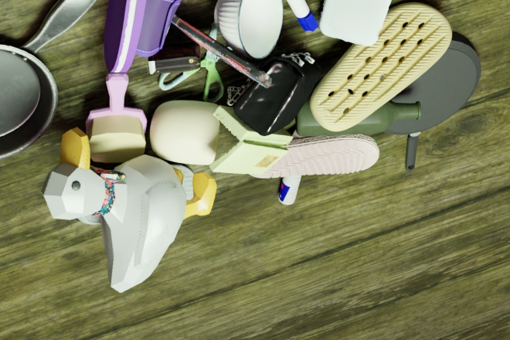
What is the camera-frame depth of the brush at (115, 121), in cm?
103.0
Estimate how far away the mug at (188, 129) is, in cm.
111.1
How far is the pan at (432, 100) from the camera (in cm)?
129.3
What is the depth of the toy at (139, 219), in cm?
103.8
